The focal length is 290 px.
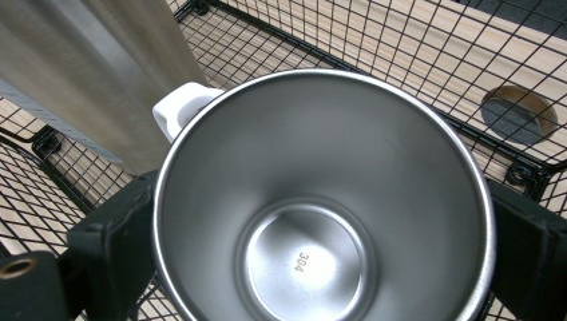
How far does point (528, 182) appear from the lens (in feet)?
0.598

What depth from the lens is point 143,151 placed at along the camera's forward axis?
16.6cm

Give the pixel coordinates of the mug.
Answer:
(321, 206)

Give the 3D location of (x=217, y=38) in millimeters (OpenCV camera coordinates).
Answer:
(-59, -110, 262)

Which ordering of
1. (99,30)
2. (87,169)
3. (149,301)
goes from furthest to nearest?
(87,169)
(149,301)
(99,30)

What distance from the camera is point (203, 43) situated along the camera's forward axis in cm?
26.2

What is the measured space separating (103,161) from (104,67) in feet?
0.423

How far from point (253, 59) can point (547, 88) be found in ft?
0.734

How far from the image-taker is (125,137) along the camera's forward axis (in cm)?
15.1

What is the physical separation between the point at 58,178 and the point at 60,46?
0.154 meters

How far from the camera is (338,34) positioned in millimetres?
251

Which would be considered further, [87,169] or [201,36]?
[201,36]

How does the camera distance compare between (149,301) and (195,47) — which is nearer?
(149,301)

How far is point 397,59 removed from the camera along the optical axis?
0.234 metres

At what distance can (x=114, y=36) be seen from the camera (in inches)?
4.38

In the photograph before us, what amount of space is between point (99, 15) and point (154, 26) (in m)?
0.026

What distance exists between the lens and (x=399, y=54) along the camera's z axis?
23.6 cm

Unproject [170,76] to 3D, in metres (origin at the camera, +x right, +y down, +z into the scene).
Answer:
(-0.056, -0.042, 0.145)
